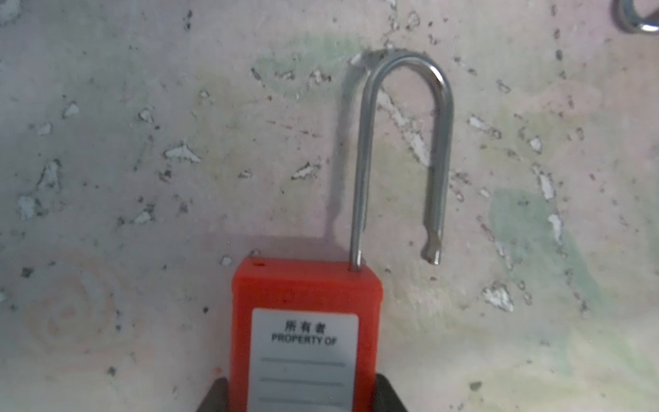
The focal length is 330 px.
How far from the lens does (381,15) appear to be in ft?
0.324

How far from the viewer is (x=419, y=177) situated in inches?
4.09

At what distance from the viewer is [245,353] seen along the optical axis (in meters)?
0.080

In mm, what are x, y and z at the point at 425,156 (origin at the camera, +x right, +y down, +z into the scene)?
(28, -14, 104)

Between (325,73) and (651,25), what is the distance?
97 mm

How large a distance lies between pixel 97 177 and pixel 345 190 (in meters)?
0.076

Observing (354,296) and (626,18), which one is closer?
(354,296)

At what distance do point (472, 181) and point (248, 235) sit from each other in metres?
0.071

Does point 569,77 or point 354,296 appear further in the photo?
point 569,77

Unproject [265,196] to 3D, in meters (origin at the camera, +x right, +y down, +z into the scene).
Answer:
(-0.021, -0.003, 0.099)

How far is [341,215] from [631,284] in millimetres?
96

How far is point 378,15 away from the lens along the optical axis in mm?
99

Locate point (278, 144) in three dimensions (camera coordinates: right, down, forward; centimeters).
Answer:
(-1.6, -1.7, 9.8)

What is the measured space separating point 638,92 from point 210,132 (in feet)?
0.431

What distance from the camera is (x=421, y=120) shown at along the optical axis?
10.3 centimetres

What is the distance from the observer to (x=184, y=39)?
0.303ft

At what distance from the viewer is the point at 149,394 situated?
0.328 ft

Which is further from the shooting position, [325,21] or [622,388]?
[622,388]

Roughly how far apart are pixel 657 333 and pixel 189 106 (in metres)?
0.164

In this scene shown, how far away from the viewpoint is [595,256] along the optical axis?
11.3cm

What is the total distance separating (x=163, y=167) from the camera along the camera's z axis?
9.5cm
